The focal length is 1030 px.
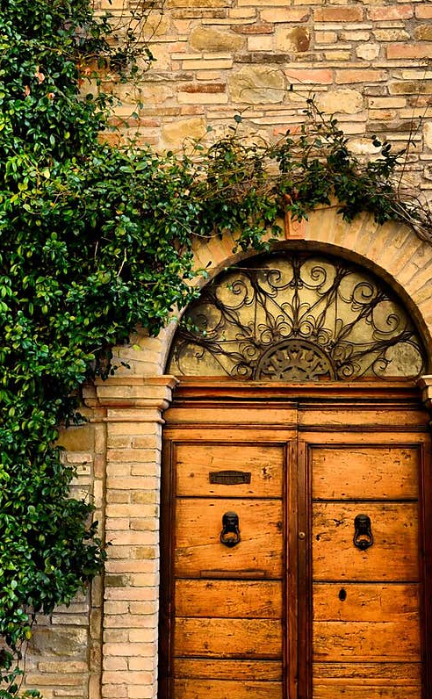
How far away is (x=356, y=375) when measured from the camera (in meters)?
5.51

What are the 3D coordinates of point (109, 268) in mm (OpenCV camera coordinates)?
(-523, -401, 5100)

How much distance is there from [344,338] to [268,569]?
127 centimetres

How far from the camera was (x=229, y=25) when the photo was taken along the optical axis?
18.1 ft

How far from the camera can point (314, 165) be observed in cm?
529

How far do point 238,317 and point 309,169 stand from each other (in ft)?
2.92

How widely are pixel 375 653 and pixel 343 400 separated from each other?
4.22 feet

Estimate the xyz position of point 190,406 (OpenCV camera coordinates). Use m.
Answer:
(-0.14, 0.30, 5.58)

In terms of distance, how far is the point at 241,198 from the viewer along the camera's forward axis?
536cm

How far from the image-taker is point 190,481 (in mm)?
5530

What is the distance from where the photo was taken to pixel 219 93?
5506 millimetres

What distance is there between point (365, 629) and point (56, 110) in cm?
309

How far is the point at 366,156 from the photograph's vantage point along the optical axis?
17.7 ft

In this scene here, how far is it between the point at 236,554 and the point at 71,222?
6.28 ft

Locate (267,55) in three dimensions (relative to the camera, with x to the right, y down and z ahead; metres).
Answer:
(0.28, -1.59, 5.49)

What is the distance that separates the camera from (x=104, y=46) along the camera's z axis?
5.54m

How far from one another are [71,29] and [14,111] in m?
0.72

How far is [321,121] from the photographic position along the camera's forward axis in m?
5.40
